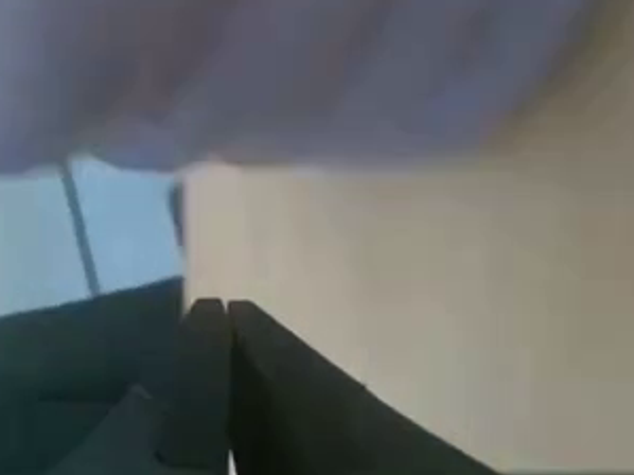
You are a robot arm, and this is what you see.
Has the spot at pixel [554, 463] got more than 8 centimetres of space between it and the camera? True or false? True.
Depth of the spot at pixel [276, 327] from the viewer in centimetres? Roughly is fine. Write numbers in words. Ten centimetres.
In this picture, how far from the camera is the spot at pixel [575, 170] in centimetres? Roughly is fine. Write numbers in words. Fourteen centimetres.
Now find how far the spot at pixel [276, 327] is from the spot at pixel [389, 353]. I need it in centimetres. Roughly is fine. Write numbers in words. Eight centimetres.
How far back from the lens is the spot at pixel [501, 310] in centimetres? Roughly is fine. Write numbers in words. Fifteen centimetres.
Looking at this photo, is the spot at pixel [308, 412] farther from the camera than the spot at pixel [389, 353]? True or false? False.
